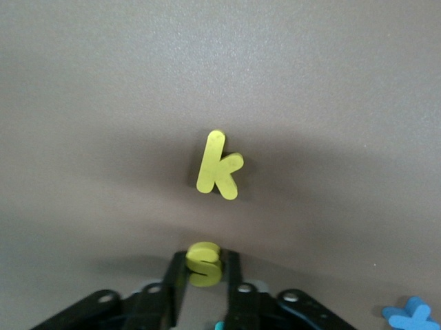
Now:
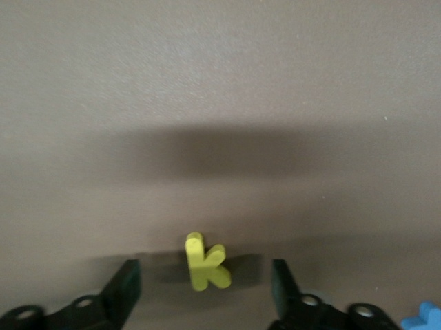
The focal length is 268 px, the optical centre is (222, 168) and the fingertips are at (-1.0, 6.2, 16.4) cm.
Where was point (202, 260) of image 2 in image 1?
[218, 161]
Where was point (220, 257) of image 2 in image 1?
[238, 164]
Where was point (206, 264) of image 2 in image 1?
[221, 165]
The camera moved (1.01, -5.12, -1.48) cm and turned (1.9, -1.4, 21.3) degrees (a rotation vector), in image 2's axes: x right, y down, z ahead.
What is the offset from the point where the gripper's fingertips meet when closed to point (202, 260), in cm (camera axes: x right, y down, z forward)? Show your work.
Match in image 1: (218, 161)
Lens distortion: small
With the camera's turn undone = (218, 161) rotated by (-1.9, 1.4, -21.3) degrees = (224, 170)
Disparity in y = 170 - 260 = -90 px
Pixels from centre = 170 - 168 = 2 px
Depth = (focal length * move down - pixels from centre * move ahead) / disparity = (268 * (-5.12) - 2 * (-1.48)) / (-90) = (-1372.16 - (-2.96)) / (-90) = -1369.2 / (-90) = 15.2 cm
Right of the camera = (x - centre x) * depth / focal length = (202 - 222) * 15.2 / 268 = -1.1 cm
Down from the camera = (y - centre y) * depth / focal length = (260 - 168) * 15.2 / 268 = 5.2 cm
Offset = (right, down, depth) - fingertips = (-1.1, 5.2, 15.2) - (-1.0, 6.2, 16.4) = (-0.1, -1.0, -1.2) cm
If I closed now, would that point be between the fingertips? maybe
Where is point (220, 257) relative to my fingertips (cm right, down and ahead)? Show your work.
Match in image 1: (238, 164)
Lens distortion: small
With the camera's turn undone = (238, 164) rotated by (-1.9, 1.4, -21.3) degrees = (244, 166)
Disparity in y = 166 - 257 = -91 px
Pixels from centre = 166 - 168 = -2 px
Depth = (focal length * move down - pixels from centre * move ahead) / disparity = (268 * (-5.12) - (-2) * (-1.48)) / (-91) = (-1372.16 - 2.96) / (-91) = -1375.12 / (-91) = 15.1 cm
Right of the camera = (x - centre x) * depth / focal length = (220 - 222) * 15.1 / 268 = -0.1 cm
Down from the camera = (y - centre y) * depth / focal length = (257 - 168) * 15.1 / 268 = 5.0 cm
Offset = (right, down, depth) - fingertips = (-0.1, 5.0, 15.1) - (-1.0, 6.2, 16.4) = (0.9, -1.2, -1.3) cm
If I closed now, would that point be between the fingertips? maybe
